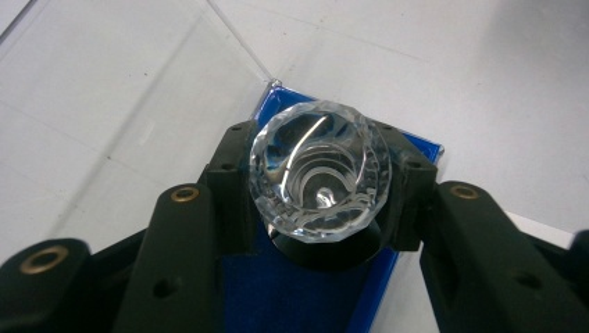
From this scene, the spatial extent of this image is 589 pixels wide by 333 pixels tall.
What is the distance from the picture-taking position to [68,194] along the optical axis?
0.16 metres

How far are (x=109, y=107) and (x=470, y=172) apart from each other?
19.7 centimetres

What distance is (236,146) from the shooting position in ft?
0.31

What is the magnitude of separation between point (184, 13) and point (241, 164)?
0.500 feet

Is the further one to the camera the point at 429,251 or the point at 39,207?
the point at 39,207

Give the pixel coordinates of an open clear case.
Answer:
[292, 297]

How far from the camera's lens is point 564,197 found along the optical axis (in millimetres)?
133

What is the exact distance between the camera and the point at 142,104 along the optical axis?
0.566ft

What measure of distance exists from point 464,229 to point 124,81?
190 mm

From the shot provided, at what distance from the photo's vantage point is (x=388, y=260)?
120 mm

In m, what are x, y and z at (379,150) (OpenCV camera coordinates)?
(0.026, -0.005, 0.092)

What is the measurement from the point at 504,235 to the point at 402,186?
1.04 inches

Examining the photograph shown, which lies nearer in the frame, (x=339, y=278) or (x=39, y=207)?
(x=339, y=278)

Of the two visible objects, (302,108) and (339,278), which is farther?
(339,278)

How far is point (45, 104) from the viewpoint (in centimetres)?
18.0

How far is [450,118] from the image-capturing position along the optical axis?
150mm

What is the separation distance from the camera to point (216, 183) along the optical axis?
0.08 m

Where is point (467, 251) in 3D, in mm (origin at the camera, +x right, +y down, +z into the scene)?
(35, 17, 61)
